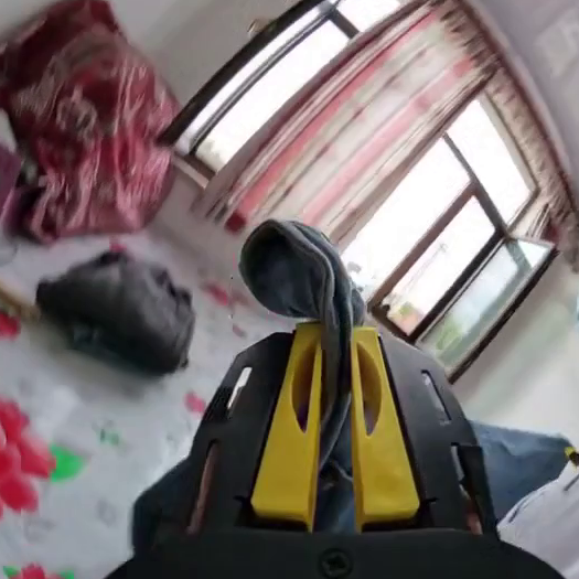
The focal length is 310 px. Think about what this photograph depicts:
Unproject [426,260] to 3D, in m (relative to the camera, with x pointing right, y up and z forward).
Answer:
(1.047, 0.241, 2.245)

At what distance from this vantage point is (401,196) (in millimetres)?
2014

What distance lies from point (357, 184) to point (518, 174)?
4.937 feet

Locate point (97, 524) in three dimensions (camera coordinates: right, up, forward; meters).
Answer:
(-0.263, -0.284, 0.284)

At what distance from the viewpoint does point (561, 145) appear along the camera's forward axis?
59.99 inches

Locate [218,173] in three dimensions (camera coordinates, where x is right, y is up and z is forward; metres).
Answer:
(-0.380, 0.607, 1.579)

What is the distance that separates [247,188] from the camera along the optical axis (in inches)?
63.82

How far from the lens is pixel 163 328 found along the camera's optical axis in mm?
612

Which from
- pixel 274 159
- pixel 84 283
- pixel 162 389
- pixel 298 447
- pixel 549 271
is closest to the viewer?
pixel 298 447

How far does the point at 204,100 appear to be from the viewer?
47.38 inches

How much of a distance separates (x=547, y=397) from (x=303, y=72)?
2.646m

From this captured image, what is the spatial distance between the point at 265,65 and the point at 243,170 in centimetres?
70.0

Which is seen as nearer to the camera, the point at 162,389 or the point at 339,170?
the point at 162,389

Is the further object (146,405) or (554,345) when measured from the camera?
(554,345)

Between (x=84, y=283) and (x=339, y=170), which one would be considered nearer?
(x=84, y=283)

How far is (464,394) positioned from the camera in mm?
2046

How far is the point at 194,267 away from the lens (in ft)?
5.083

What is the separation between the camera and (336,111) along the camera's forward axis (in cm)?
156.3

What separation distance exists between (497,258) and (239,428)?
2867 millimetres

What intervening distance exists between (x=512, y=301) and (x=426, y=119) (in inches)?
59.86

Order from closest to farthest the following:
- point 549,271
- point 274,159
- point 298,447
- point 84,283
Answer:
1. point 298,447
2. point 84,283
3. point 274,159
4. point 549,271

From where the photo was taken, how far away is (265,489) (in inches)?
2.41

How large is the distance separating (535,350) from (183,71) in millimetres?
2881
